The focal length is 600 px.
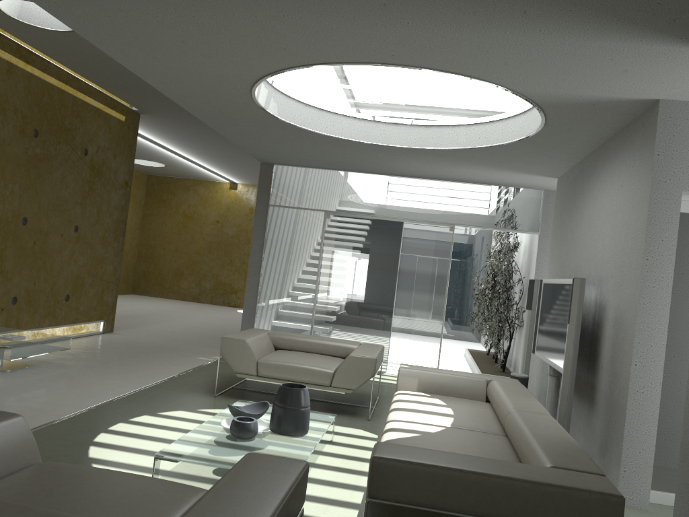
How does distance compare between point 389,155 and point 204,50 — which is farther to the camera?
point 389,155

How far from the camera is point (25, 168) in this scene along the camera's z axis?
21.8ft

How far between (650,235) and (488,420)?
5.37ft

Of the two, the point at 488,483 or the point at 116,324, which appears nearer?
the point at 488,483

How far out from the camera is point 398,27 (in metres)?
3.32

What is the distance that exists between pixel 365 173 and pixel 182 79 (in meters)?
3.79

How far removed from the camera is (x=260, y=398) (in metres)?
5.75

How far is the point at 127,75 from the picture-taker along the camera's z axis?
7031mm

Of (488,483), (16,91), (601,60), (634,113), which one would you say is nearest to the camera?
(488,483)

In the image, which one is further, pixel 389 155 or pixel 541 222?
pixel 541 222

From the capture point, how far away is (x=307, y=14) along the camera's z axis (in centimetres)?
329

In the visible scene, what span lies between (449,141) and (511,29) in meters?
2.98

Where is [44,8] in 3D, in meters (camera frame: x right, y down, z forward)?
(-1.84, -1.53, 3.65)

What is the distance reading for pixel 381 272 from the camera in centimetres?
813

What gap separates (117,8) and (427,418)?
125 inches

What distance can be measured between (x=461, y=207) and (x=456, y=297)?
628cm

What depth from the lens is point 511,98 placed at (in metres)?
5.19

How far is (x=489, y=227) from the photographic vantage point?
7.94 m

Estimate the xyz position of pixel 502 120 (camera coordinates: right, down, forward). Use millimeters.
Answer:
(1510, -1324, 5712)

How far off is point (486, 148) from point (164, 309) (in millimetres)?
9311

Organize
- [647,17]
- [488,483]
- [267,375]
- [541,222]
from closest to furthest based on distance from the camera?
1. [488,483]
2. [647,17]
3. [267,375]
4. [541,222]

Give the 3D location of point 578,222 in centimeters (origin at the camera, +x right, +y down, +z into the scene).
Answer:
(228, -35, 580)

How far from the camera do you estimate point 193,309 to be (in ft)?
45.4
